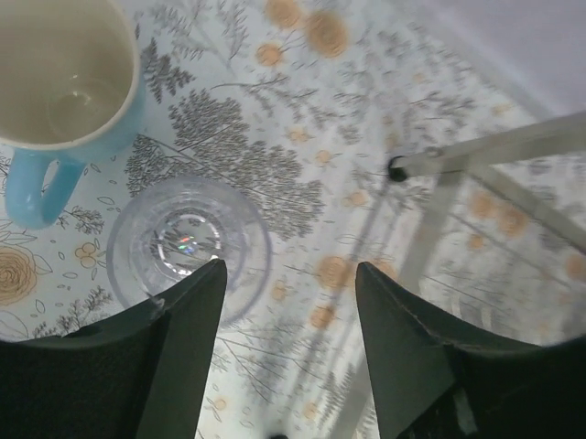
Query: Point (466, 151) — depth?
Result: 23.1 centimeters
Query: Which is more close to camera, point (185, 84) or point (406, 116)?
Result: point (185, 84)
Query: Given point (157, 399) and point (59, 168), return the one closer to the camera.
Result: point (157, 399)
